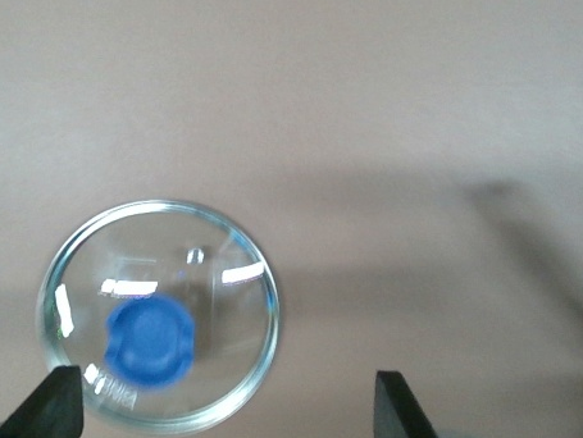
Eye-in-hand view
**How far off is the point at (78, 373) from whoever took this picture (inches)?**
5.8 in

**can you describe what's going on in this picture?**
a round clear glass lid with a blue knob sits on a plain greyish-beige surface, with bright reflections on the glass. two dark gripper fingers poke in along the bottom edge, and there's a blurry dark shadow over on the right.

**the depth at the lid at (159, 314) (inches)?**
12.1 in

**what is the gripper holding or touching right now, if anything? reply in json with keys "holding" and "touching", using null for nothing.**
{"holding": null, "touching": null}

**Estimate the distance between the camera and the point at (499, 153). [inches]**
14.9 in

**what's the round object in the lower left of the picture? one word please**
lid

